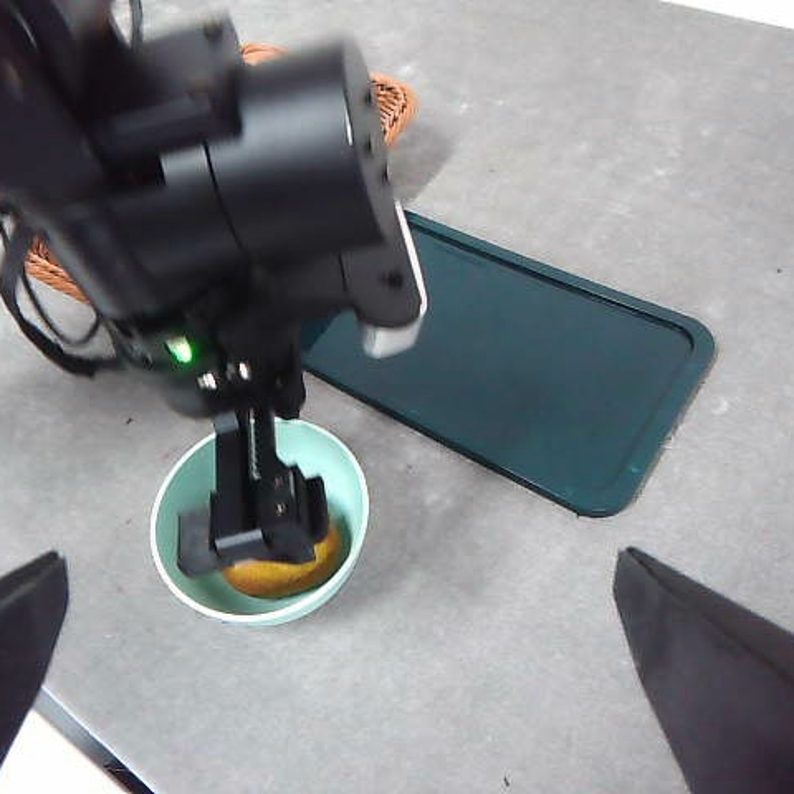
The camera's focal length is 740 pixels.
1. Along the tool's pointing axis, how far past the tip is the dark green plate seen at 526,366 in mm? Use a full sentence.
The gripper's remaining advance to be level with the dark green plate is 363 mm.
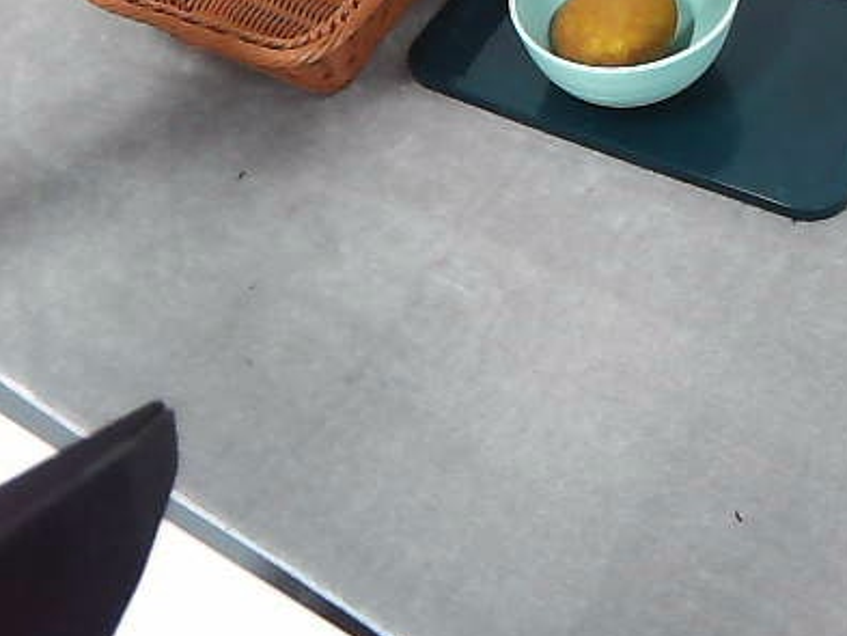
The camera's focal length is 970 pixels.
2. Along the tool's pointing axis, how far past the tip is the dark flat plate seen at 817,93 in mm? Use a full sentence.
The gripper's remaining advance to be level with the dark flat plate is 396 mm.
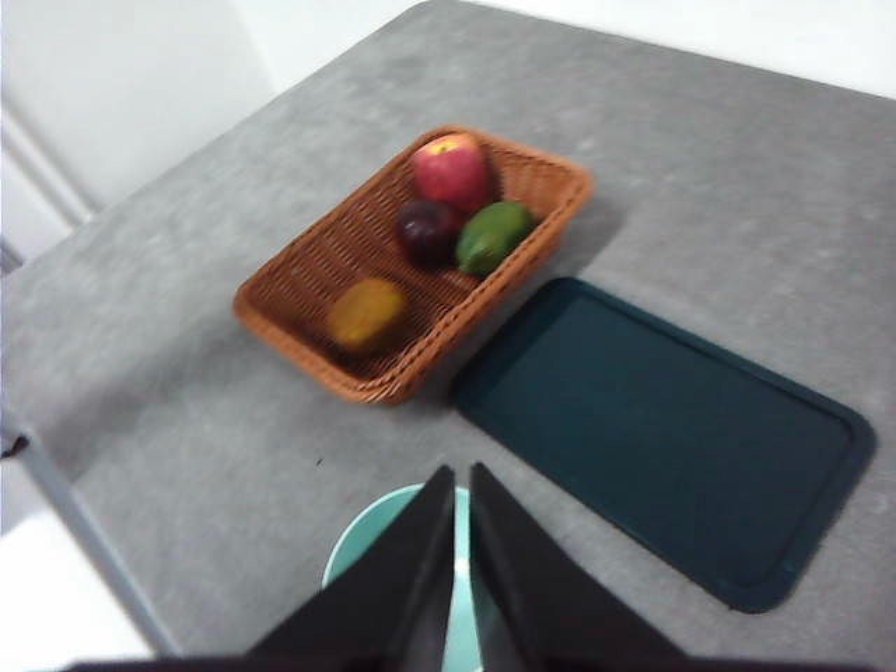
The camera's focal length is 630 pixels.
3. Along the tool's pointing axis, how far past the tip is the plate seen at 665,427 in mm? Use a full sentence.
The gripper's remaining advance to be level with the plate is 292 mm.
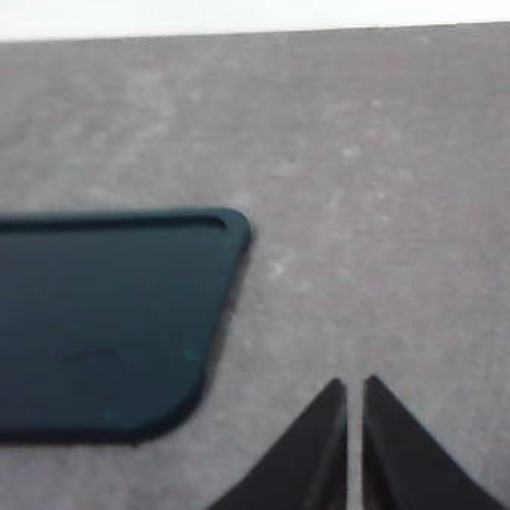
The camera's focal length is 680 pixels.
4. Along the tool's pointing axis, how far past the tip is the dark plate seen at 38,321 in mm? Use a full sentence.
The gripper's remaining advance to be level with the dark plate seen at 38,321 is 187 mm.
